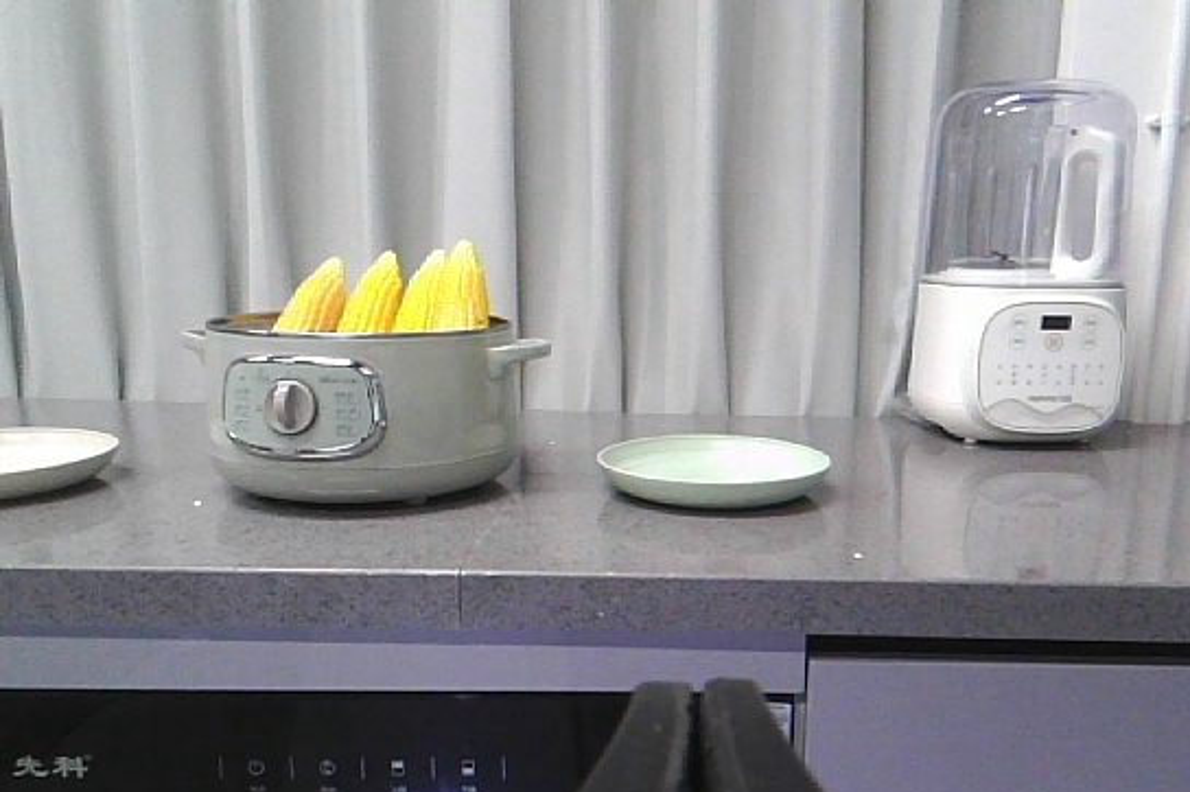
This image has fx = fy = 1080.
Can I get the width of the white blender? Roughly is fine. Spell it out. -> Nine inches
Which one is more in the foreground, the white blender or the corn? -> The corn
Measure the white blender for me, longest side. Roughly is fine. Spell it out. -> Fourteen inches
